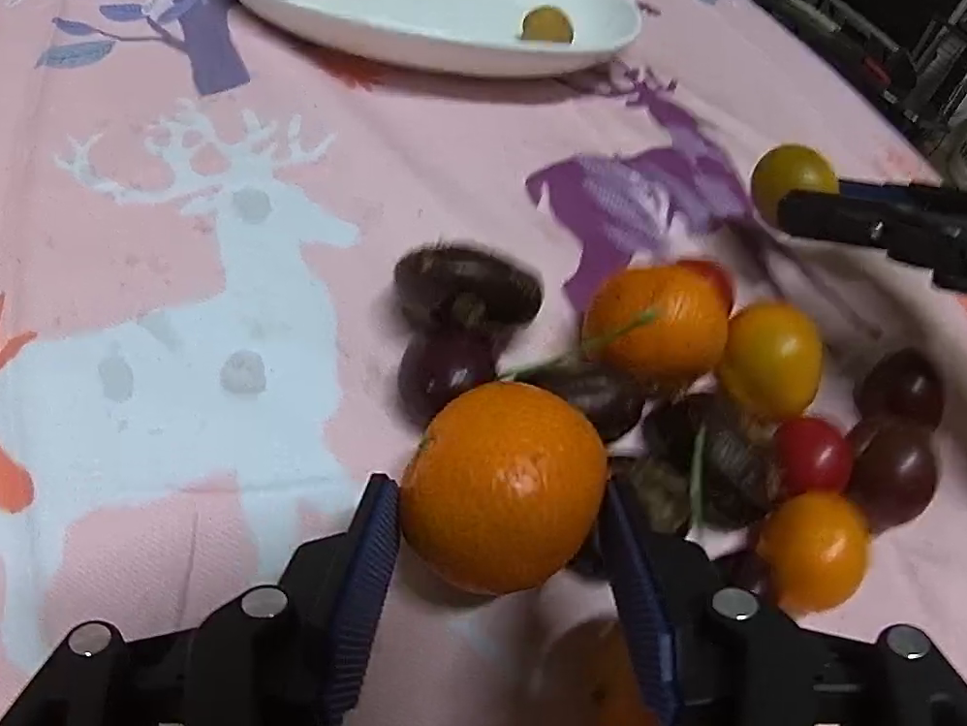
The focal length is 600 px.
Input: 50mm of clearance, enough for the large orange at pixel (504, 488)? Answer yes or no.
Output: Yes.
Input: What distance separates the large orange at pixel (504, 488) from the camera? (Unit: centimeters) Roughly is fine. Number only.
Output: 11
